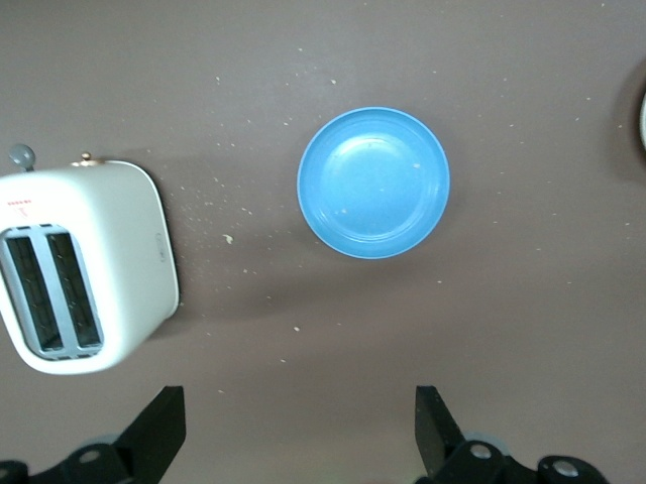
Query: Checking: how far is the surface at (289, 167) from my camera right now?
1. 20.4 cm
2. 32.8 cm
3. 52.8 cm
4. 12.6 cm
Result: 3.
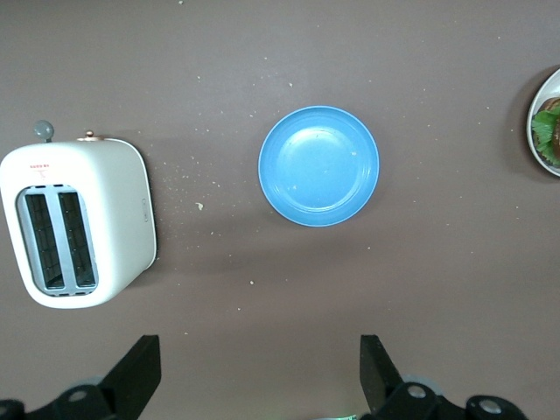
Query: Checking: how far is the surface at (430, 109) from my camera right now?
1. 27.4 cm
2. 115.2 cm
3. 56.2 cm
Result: 3.
